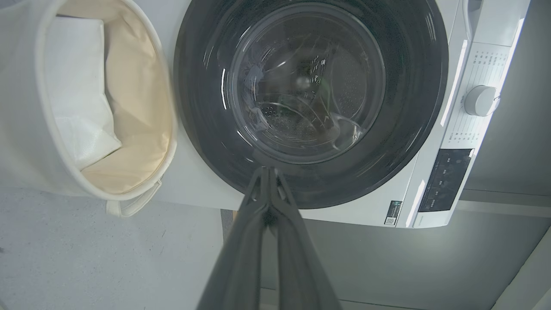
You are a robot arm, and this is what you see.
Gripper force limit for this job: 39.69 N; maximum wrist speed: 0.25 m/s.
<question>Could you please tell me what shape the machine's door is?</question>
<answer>Round</answer>
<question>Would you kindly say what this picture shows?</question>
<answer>A gripper is pointing toward the front of a white washing machine or dryer, with a pale fabric basket beside it.</answer>
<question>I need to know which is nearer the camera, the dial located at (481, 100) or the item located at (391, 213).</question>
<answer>The dial is closer to the camera.</answer>
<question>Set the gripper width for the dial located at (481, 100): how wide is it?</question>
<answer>That'd be about 5.5cm.</answer>
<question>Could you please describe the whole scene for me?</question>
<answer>A white front-loading laundry machine with a dark-rimmed, see-through door fills much of the view, with its knob and display off to the right. On the left is an open, cream-lined basket with something white inside. Dark gripper fingers reach in from the bottom, and the surrounding surfaces are mostly grey.</answer>
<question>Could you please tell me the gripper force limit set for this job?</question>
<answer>39.69 N</answer>
